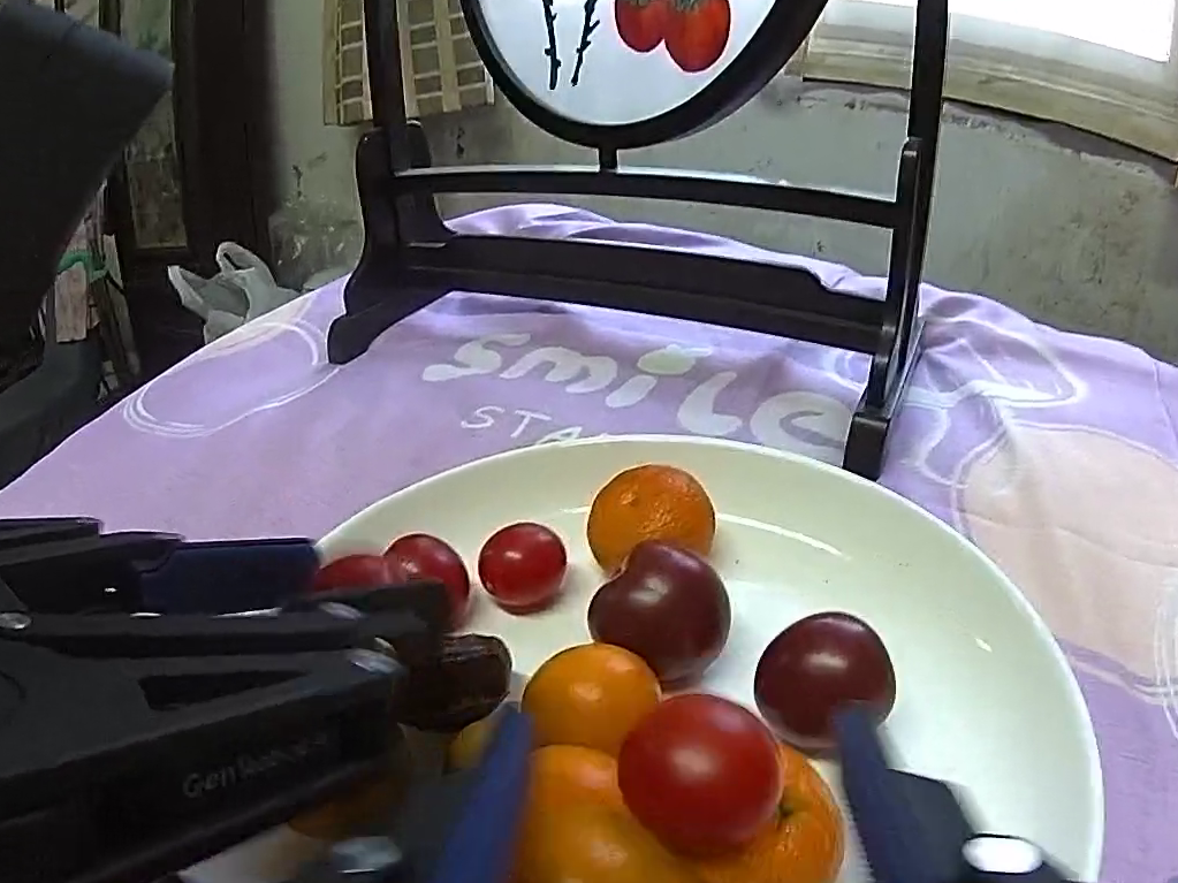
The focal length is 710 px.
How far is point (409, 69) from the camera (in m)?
0.870
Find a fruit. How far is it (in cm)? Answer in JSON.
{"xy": [660, 609], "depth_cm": 20.0}
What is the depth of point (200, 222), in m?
1.097
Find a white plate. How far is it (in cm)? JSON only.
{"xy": [986, 713], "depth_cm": 19.4}
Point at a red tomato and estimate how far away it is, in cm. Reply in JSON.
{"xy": [698, 770], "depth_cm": 12.3}
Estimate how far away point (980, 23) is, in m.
0.689
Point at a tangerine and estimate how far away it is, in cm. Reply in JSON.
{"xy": [654, 500], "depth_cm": 23.6}
